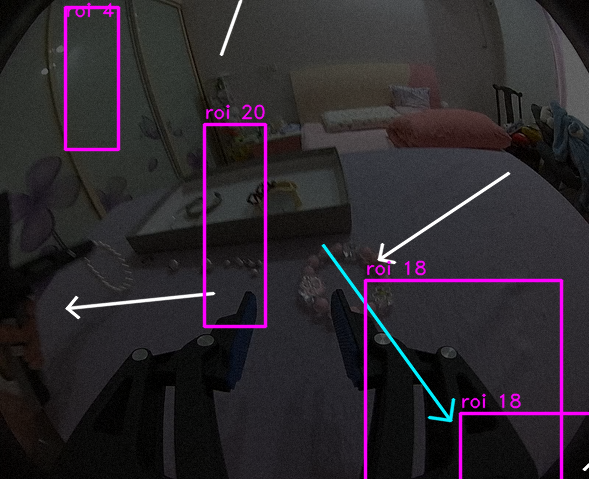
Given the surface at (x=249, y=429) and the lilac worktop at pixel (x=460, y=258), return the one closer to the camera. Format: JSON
{"result": "surface at (x=249, y=429)"}
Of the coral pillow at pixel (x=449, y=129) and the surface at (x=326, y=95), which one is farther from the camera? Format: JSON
{"result": "surface at (x=326, y=95)"}
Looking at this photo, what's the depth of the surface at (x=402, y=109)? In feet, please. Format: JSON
{"result_ft": 5.4}
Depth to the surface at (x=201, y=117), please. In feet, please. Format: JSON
{"result_ft": 6.0}
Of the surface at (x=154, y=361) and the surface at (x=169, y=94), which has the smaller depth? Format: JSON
{"result": "surface at (x=154, y=361)"}
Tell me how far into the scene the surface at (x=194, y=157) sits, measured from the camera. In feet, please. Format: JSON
{"result_ft": 5.6}
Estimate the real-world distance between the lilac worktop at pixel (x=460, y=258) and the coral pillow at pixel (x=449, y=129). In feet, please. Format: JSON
{"result_ft": 3.6}
